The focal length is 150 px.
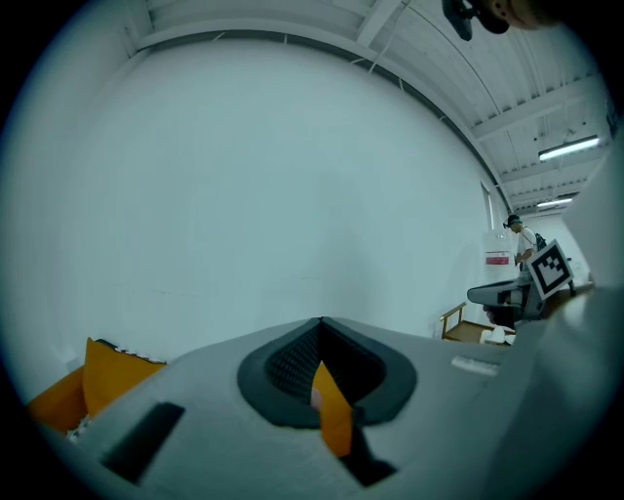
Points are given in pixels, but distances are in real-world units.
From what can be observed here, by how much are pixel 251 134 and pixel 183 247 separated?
1.637 feet

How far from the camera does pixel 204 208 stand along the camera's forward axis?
1.387 ft

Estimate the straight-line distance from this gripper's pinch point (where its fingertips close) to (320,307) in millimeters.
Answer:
444

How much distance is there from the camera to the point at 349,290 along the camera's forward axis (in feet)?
1.84

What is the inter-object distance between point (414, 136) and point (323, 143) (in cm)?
80.6

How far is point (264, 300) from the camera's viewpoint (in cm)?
46.7

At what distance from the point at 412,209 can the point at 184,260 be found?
41.14 inches

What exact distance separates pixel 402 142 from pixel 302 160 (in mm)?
712

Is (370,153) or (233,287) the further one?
(370,153)

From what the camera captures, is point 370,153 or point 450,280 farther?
point 450,280

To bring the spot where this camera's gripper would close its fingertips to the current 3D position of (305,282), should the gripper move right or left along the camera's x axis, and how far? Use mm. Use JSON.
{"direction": "left", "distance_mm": 45}

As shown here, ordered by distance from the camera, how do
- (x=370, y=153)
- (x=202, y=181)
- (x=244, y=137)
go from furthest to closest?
(x=370, y=153) > (x=244, y=137) > (x=202, y=181)

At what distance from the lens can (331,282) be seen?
0.54 meters

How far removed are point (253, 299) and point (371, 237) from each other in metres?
0.52

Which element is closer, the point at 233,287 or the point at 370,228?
the point at 233,287

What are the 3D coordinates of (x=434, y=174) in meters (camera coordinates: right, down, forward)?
(0.845, -0.525, 0.820)

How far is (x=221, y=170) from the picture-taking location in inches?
17.46

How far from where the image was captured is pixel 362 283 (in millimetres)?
580

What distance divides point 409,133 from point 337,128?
62.0cm

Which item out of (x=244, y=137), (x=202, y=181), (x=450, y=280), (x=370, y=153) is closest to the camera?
(x=202, y=181)

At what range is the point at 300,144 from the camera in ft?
1.76

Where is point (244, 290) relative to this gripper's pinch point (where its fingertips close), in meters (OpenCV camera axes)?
(-0.247, 0.089, 0.340)

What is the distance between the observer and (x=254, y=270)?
0.47 m

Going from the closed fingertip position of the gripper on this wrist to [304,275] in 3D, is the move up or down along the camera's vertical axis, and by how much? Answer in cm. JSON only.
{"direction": "down", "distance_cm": 4.7}

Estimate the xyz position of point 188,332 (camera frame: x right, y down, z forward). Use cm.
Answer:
(-44.7, 29.8, 37.6)

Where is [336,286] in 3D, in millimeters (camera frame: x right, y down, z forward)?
(79, 149, 545)

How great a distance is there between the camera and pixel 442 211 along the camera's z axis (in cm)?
80.7
